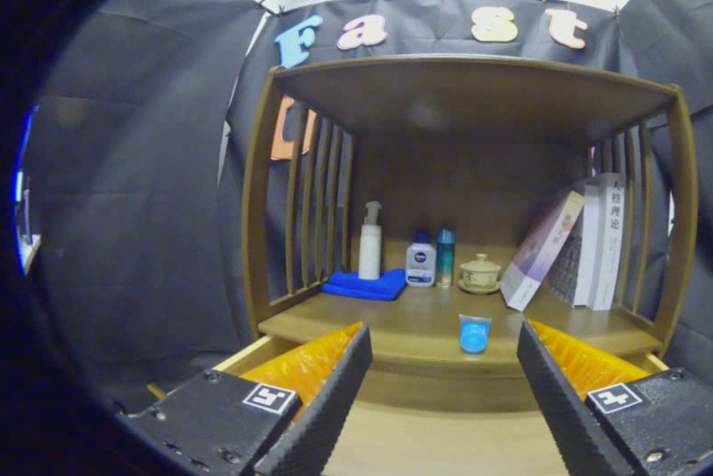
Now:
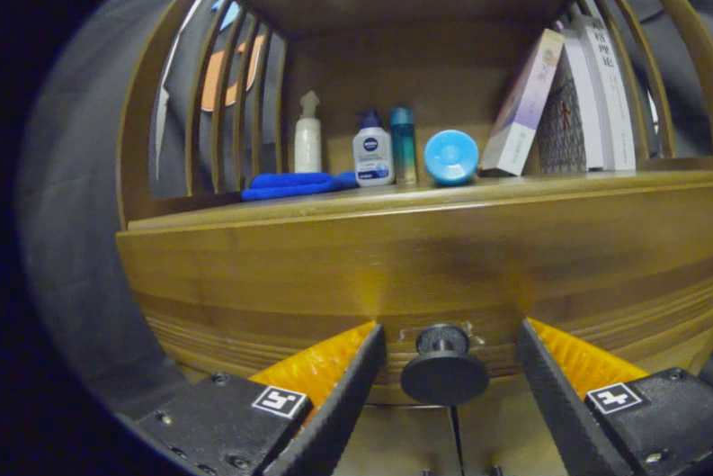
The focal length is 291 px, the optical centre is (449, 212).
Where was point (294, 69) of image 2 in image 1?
[360, 163]
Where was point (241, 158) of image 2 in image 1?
[319, 250]
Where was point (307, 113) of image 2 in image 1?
[370, 218]
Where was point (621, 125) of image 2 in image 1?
[608, 278]
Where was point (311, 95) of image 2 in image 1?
[375, 203]
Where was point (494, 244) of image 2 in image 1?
[483, 386]
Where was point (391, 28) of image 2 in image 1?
[447, 142]
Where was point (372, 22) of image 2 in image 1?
[431, 134]
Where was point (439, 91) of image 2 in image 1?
[480, 212]
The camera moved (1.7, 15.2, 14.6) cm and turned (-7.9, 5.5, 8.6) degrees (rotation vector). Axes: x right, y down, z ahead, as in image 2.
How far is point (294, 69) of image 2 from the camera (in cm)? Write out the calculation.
Match in image 1: (360, 163)
Lens distortion: too large to triangulate
Estimated depth ≈ 43.4 cm
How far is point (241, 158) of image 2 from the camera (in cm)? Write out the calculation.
Match in image 1: (319, 250)
Lens distortion: too large to triangulate
Estimated depth ≈ 32.3 cm
